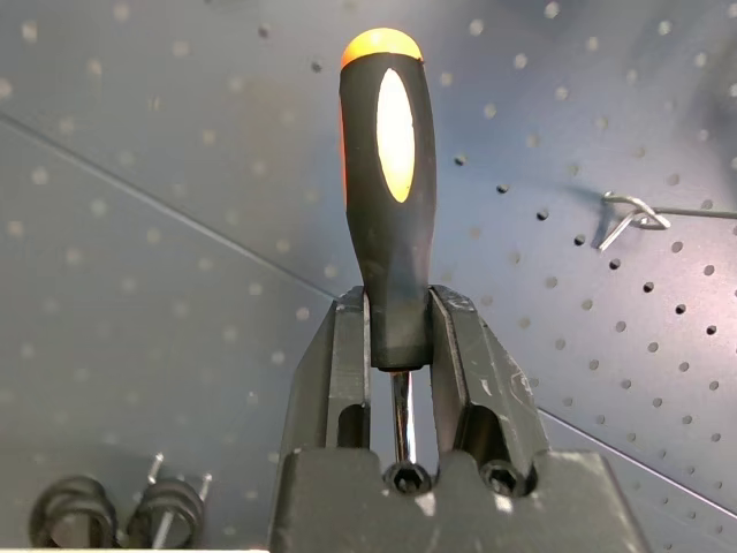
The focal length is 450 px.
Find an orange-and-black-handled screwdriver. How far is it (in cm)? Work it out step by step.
Location: (387, 135)
Endpoints: (382, 28), (400, 370)
Span in pixels = √((400 − 382)² + (370 − 28)²) = 342 px
True span ≈ 8.4 cm
Depth = focal length × true span ÷ span in pixels = 450 × 8.4 ÷ 342 = 11.1 cm
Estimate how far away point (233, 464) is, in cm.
22.5
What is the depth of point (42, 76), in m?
0.17
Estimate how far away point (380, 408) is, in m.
0.23
